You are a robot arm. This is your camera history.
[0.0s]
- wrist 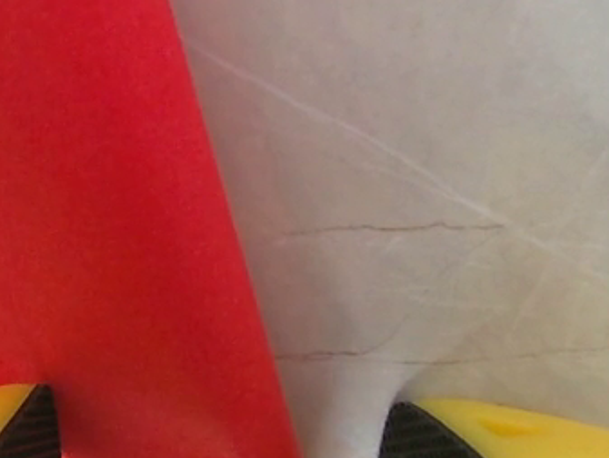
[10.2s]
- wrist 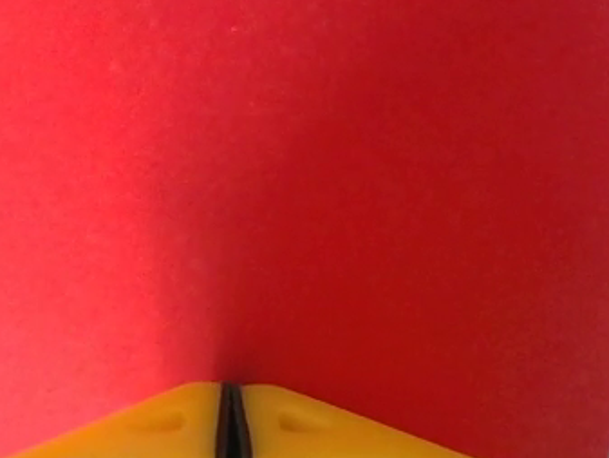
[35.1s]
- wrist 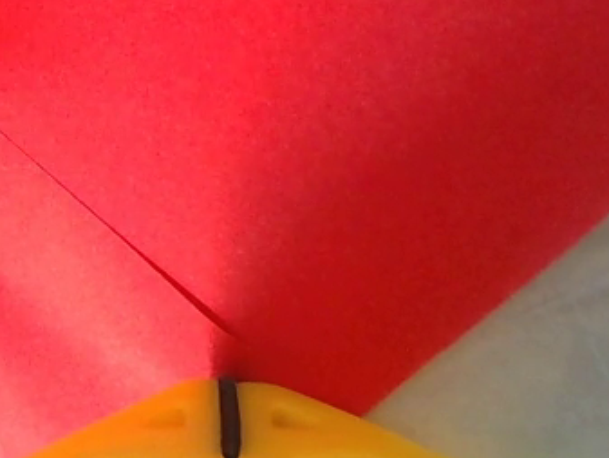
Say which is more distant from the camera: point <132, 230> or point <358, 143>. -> Point <132, 230>
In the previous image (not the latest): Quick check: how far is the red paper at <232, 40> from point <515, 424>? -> About 0.051 meters
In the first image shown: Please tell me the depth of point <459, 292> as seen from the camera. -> About 0.084 meters
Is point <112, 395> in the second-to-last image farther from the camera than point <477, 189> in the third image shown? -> Yes
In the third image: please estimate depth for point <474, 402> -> About 0.077 meters
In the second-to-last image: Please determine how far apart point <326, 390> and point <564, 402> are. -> About 0.025 meters
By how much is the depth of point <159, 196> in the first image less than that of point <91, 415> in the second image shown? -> 0.021 meters
